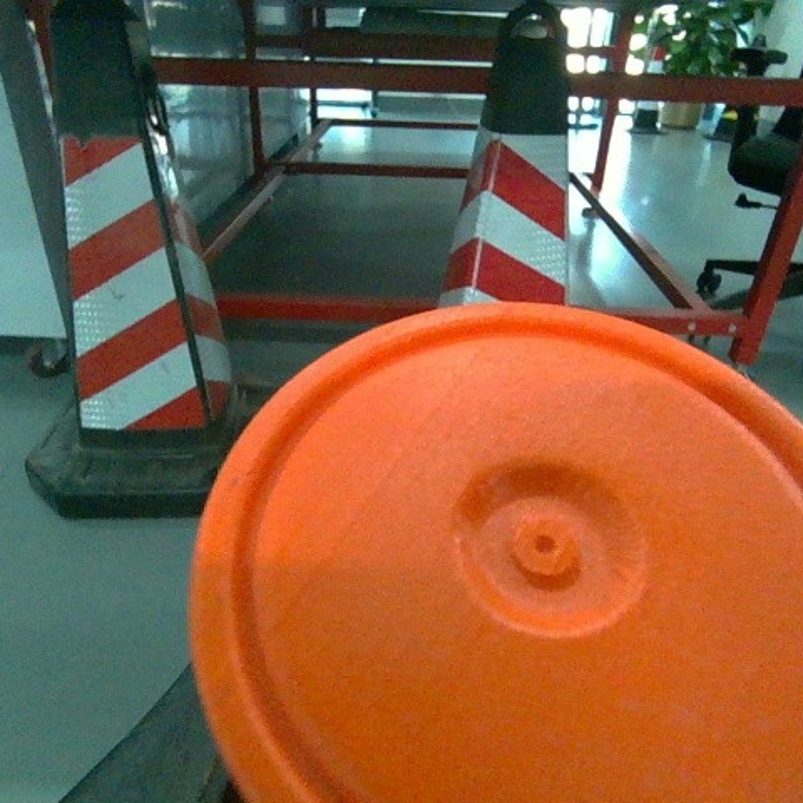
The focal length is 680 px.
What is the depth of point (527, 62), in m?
0.85
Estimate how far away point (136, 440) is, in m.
0.99
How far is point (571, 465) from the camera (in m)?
0.07
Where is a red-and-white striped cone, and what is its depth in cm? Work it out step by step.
Pixel: (153, 422)
Endpoints: (130, 513), (154, 81)
Span in the image = sqrt((154 - 130)^2 + (513 - 81)^2) = 433 px
Physical span ≈ 58.2 cm
Depth = focal length * physical span / span in the image = 680 * 58.2 / 433 = 91.4 cm
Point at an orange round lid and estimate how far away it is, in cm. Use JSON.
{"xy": [524, 556], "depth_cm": 7.2}
